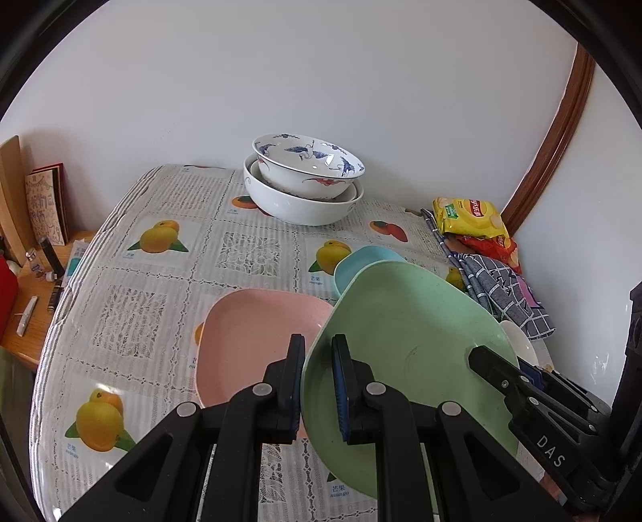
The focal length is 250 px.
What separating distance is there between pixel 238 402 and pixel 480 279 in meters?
0.449

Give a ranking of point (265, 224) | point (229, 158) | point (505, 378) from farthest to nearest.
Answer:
point (229, 158) > point (265, 224) > point (505, 378)

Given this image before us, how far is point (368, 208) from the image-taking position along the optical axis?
49.1 cm

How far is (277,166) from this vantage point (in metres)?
0.299

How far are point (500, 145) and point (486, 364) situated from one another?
2.144ft

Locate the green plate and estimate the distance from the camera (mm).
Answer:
(405, 333), 156 mm

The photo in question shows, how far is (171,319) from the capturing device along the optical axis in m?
0.220

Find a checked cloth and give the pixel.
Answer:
(510, 297)

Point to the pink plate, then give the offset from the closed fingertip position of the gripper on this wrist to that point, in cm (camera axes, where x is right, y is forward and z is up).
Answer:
(249, 341), offset (-6.5, 9.6, -2.5)

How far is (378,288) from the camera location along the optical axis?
159mm

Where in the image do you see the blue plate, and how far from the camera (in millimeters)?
[361, 257], 339 millimeters

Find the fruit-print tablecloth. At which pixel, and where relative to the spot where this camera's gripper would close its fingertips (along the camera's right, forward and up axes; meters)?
(160, 281), offset (-0.179, 0.112, 0.033)

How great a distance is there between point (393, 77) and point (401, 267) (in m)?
0.440

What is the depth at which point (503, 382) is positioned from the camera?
0.110 m

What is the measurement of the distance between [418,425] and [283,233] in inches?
12.73

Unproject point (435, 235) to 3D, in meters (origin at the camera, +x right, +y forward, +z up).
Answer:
(0.268, 0.507, 0.099)

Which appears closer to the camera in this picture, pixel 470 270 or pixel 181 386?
pixel 181 386

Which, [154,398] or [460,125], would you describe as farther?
[460,125]

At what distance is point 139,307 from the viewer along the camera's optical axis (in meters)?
0.214

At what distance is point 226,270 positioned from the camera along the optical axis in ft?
0.922

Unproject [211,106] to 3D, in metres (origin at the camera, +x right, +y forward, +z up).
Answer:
(-0.199, 0.348, 0.326)

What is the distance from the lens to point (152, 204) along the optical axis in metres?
0.317
